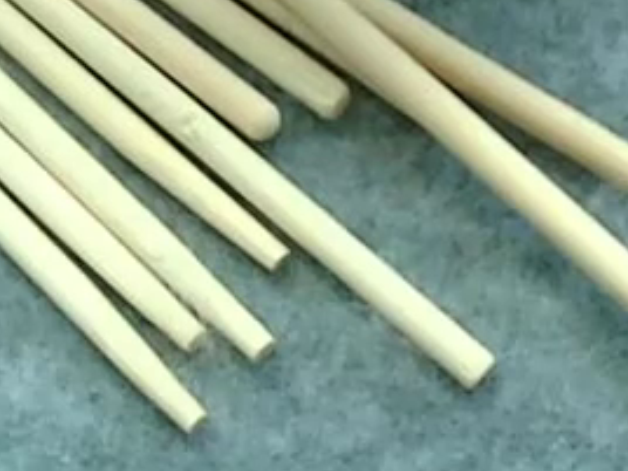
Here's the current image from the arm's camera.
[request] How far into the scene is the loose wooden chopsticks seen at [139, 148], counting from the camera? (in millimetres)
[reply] 154
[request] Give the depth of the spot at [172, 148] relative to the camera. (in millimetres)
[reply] 153
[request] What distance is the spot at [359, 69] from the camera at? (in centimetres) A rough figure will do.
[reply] 15
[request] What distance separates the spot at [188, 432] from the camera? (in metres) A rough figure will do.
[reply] 0.14
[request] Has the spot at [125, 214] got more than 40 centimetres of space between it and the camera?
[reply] No
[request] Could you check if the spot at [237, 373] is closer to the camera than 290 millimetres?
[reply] Yes
